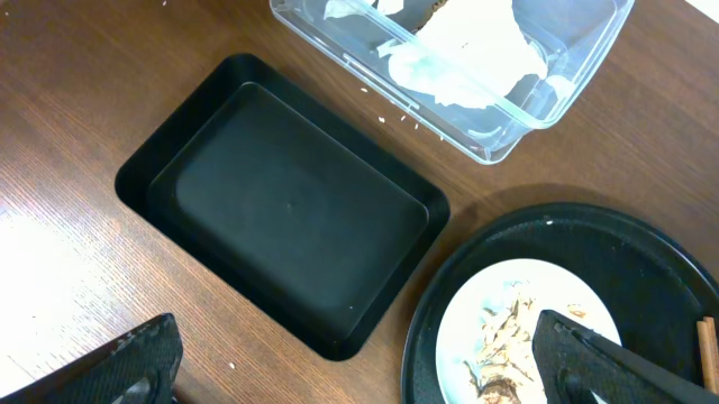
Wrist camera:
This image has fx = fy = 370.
Of the point at (640, 125) and the point at (360, 379), the one in front from the camera's view is the point at (360, 379).
The range from the camera to the point at (381, 163) is 38 cm.
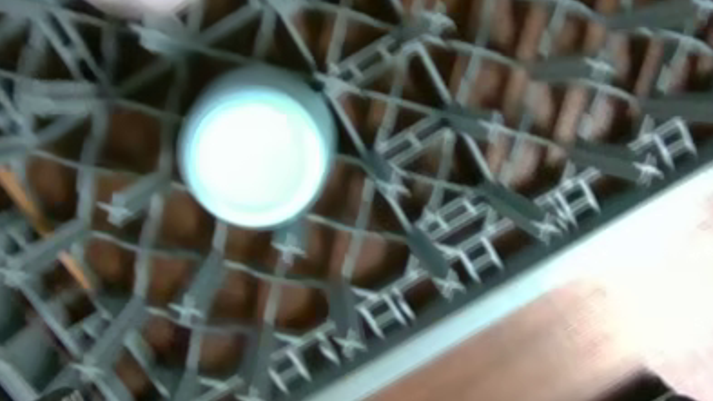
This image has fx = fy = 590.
Of the point at (158, 24) and the point at (508, 325), the one in front from the camera's view is the point at (158, 24).
The range from the camera to the point at (503, 285) is 35 cm.
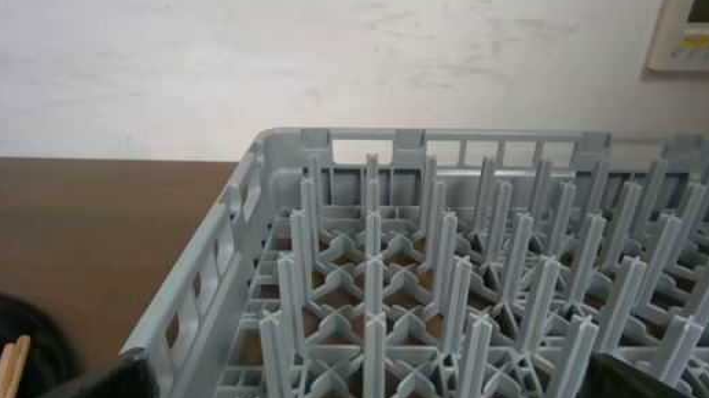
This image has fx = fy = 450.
Of the point at (265, 287) and the point at (29, 217), the one in front from the camera's view is the point at (265, 287).
The range from the camera to the point at (360, 111) is 61 cm.
